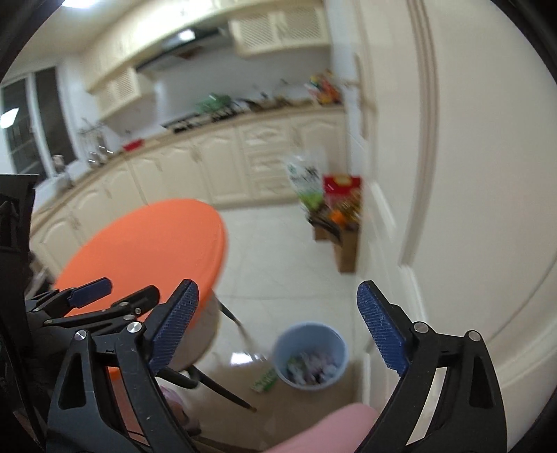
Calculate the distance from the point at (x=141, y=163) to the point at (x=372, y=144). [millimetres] 2076 mm
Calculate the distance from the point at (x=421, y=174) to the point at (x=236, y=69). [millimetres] 2114 mm
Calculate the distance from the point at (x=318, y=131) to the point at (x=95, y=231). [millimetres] 2007 mm
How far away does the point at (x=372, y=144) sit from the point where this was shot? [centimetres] 48.7 cm
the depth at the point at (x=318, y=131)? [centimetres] 143.9 cm
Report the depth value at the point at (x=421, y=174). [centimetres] 23.0 cm
